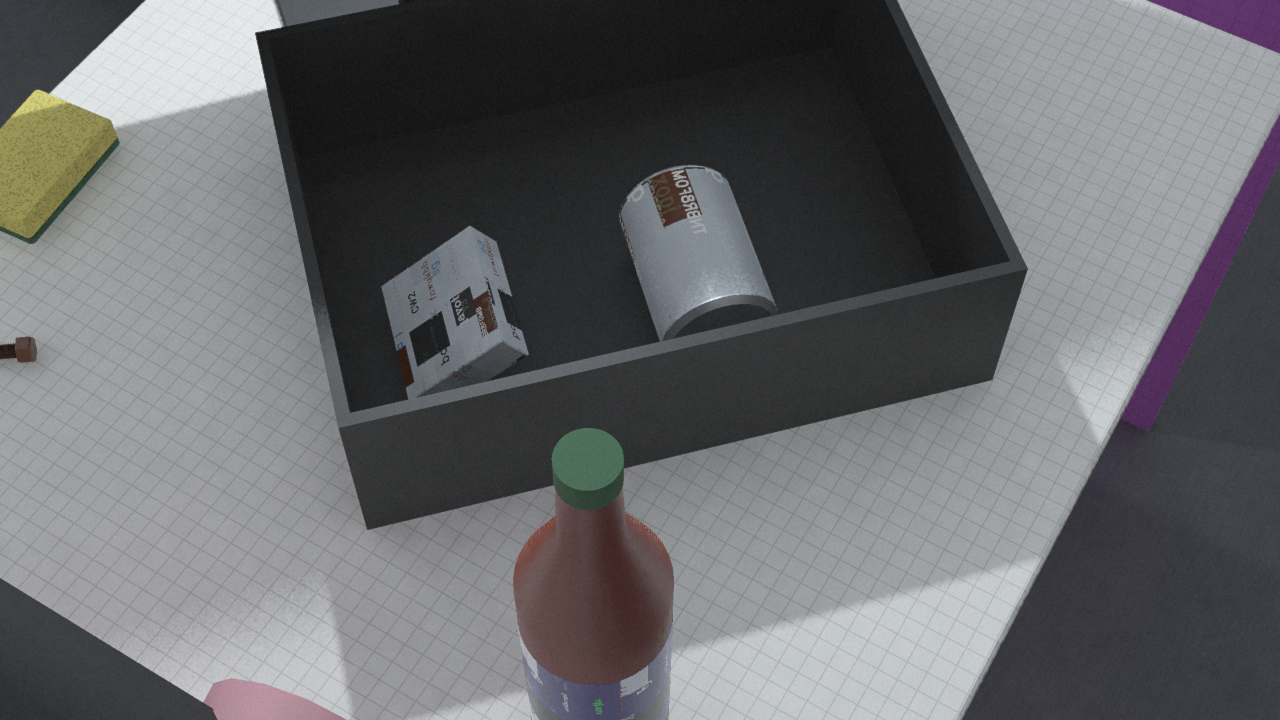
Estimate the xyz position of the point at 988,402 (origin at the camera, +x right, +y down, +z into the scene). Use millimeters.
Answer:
(218, 27, 1097)

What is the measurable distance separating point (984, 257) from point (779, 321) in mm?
148

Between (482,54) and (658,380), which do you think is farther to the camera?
(482,54)

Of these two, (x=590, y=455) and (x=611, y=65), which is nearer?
(x=590, y=455)

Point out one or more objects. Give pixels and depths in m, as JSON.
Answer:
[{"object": "can", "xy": [693, 253], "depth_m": 1.059}, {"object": "sponge", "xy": [48, 161], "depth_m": 1.169}]

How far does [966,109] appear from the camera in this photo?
1.227m

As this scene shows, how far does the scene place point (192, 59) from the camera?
4.107 ft

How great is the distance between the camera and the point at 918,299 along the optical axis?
1000mm

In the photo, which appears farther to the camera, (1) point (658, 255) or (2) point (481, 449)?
(1) point (658, 255)

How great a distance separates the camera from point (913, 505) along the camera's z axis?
1057 millimetres

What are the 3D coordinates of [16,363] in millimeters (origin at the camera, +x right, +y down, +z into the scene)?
(-396, 2, 1112)

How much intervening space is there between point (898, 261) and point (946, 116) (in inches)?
4.75

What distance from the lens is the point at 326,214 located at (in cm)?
117.3

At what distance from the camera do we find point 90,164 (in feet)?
3.889

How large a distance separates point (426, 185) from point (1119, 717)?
1.014 metres

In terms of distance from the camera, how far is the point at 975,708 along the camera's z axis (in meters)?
1.811

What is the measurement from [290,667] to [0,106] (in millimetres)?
1484

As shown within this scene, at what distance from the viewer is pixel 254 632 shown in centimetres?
101.2
